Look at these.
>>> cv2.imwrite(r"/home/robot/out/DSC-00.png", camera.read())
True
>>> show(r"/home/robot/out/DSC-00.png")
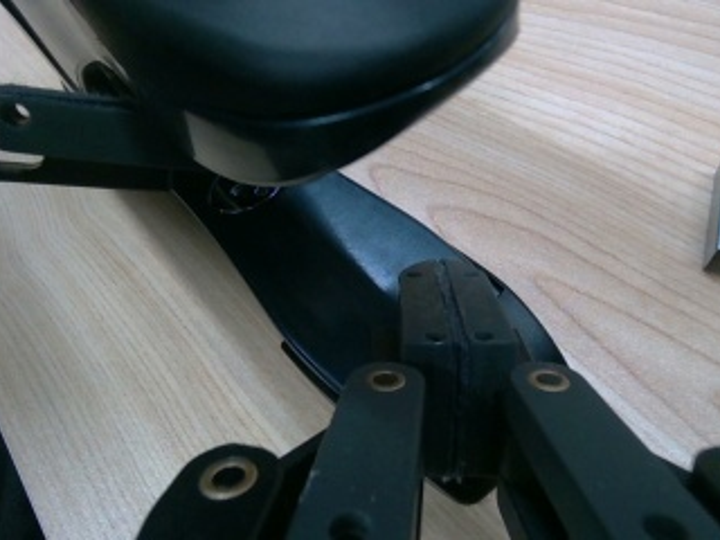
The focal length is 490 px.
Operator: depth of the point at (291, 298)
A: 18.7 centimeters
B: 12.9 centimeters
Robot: B
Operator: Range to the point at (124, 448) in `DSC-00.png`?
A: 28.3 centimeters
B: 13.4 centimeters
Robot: B
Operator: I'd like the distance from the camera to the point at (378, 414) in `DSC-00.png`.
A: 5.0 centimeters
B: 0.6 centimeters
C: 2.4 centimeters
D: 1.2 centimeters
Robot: A
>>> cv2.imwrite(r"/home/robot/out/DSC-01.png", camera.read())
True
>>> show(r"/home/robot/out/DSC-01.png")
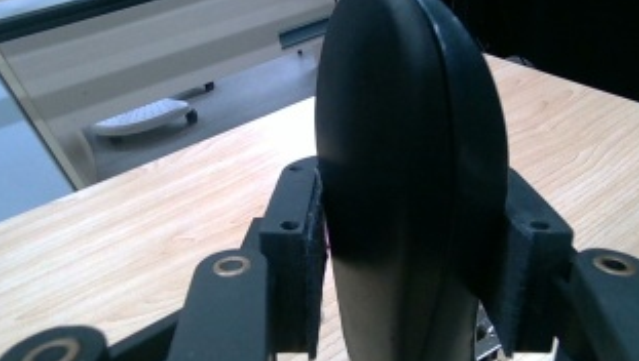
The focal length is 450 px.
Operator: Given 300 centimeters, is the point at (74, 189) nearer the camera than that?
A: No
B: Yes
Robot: B
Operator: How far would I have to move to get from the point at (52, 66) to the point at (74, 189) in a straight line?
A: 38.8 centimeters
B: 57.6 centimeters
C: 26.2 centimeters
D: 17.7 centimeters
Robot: A
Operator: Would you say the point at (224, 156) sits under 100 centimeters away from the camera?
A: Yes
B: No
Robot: A
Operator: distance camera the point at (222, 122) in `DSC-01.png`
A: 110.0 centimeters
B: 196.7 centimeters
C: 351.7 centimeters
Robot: B
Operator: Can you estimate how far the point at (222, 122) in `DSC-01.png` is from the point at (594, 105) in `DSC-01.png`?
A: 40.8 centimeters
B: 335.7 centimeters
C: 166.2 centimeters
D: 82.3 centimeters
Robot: C
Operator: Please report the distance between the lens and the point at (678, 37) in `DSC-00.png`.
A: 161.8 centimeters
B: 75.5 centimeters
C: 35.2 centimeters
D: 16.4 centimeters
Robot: D
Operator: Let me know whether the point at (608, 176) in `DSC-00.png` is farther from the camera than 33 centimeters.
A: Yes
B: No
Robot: B
